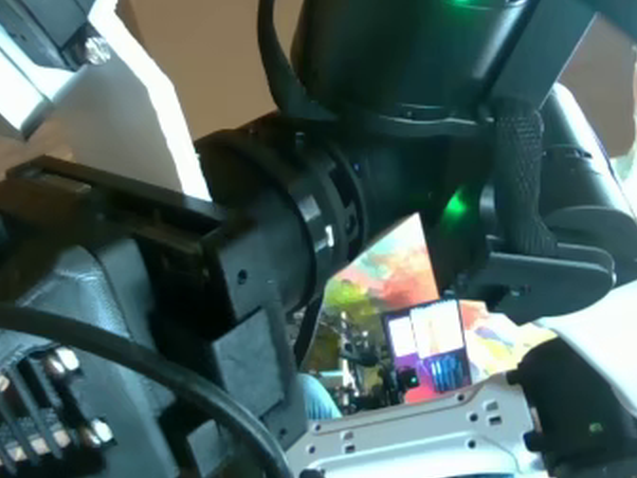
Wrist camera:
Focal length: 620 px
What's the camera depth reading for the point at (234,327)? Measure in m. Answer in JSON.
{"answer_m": 0.130}
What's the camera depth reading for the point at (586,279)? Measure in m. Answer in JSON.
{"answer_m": 0.203}
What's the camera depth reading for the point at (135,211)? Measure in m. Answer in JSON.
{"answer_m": 0.140}
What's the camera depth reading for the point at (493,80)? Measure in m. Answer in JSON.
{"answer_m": 0.174}
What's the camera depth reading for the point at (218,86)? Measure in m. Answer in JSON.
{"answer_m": 0.879}
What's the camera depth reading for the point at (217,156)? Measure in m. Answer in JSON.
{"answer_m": 0.171}
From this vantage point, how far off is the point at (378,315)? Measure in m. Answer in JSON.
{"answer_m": 2.477}
